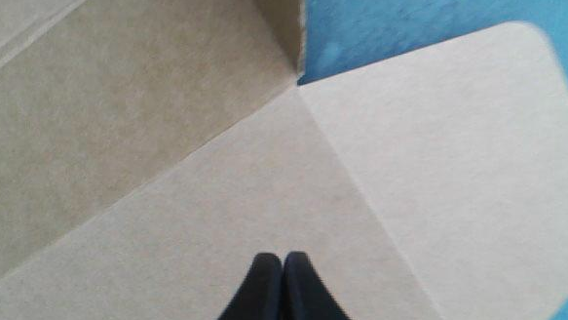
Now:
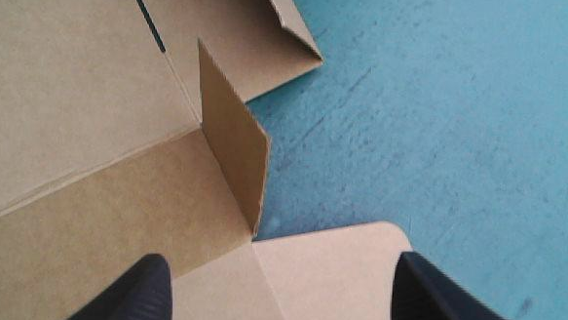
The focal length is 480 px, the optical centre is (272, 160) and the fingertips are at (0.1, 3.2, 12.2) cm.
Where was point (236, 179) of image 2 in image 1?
out of view
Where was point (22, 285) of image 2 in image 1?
[8, 180]
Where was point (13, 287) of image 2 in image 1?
out of view
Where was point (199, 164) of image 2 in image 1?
out of view
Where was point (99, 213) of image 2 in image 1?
[82, 72]
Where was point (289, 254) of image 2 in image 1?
[357, 94]
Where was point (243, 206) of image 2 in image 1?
[277, 31]
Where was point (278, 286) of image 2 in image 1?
[343, 143]
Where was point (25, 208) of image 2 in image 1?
out of view
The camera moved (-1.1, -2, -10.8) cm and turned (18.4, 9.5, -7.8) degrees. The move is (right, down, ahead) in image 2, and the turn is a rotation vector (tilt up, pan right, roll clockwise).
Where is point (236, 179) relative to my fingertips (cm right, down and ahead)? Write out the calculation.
Match in image 1: out of view, so can't triangulate
Depth ~ 31.1 cm
Right of the camera = (x - centre x) * depth / focal length = (236 - 272) * 31.1 / 480 = -2.3 cm
Down from the camera = (y - centre y) * depth / focal length = (179 - 160) * 31.1 / 480 = 1.2 cm
Offset = (right, down, depth) - fingertips = (-2.3, 1.2, 31.1) - (0.1, 3.2, 12.2) = (-2.4, -2.0, 18.9) cm
Is that point where the fingertips would close? no
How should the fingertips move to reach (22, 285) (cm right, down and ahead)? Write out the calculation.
Match in image 1: (8, 180)
Lens distortion: small
Without the rotation = (8, 180) rotated by (-18.4, -9.5, 7.8) degrees = (-140, 304)
Disparity in x = -140 - 22 = -162 px
Pixels from centre = -140 - 272 = -412 px
Depth = (focal length * move right - pixels from centre * move ahead) / disparity = (480 * (-1.1) - (-412) * (-10.8)) / (-162) = (-528 - 4449.6) / (-162) = -4977.6 / (-162) = 30.7 cm
Right of the camera ~ -15.8 cm
Down from the camera ~ 7.9 cm
Offset = (right, down, depth) - fingertips = (-15.8, 7.9, 30.7) - (0.1, 3.2, 12.2) = (-15.9, 4.7, 18.5) cm
Is that point where the fingertips would close? no
